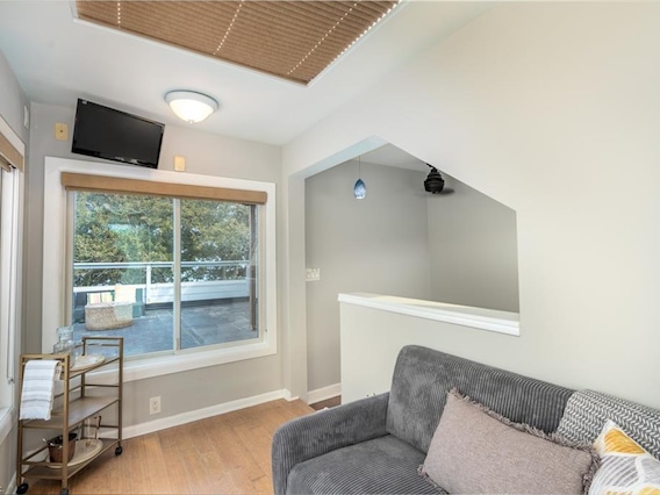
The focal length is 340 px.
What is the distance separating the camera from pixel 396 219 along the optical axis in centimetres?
405

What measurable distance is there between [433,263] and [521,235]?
279cm

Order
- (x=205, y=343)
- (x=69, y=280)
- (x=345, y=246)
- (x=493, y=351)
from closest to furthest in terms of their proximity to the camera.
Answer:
(x=493, y=351) < (x=69, y=280) < (x=205, y=343) < (x=345, y=246)

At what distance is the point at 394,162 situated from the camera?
3867 mm

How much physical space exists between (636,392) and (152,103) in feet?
9.96

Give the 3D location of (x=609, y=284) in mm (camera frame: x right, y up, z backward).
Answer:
(999, -131, -1205)

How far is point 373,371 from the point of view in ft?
7.54

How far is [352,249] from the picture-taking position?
3.72 metres

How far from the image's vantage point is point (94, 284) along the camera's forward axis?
262 cm

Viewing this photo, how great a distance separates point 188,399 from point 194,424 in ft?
0.68

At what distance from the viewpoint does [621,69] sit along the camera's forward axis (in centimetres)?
117

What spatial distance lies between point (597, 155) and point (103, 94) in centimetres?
279

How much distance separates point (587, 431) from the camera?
43.2 inches

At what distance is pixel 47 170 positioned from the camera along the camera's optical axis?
239 cm

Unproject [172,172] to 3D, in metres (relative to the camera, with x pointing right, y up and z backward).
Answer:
(-1.30, 0.62, -2.83)

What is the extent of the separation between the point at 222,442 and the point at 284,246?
5.48ft

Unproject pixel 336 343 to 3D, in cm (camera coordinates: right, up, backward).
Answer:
(7, -101, -360)

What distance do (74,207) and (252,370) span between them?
197 cm

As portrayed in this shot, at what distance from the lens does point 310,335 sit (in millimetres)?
3450

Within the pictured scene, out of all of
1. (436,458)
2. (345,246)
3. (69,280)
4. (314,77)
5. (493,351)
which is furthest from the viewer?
(345,246)

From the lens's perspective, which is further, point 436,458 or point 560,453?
point 436,458

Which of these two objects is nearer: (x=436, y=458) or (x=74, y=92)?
(x=436, y=458)

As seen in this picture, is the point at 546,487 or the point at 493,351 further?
the point at 493,351
